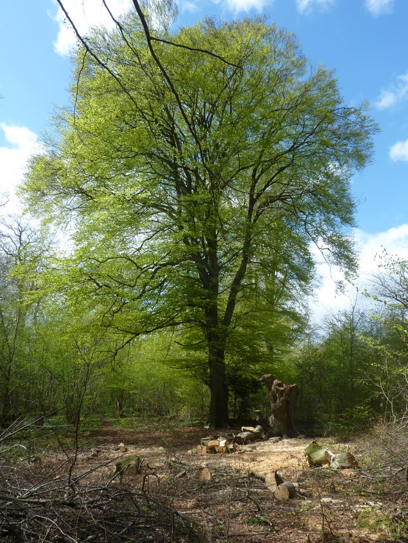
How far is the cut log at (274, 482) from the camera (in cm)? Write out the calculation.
Edges: (266, 475), (276, 489)
Physical size ≈ 20.9 cm
Size in the image = √((276 - 266)² + (489 - 475)²) = 17 px
Focal length ≈ 400 px
Depth = focal length · physical size / size in the image = 400 · 20.9 / 17 = 491.8 cm
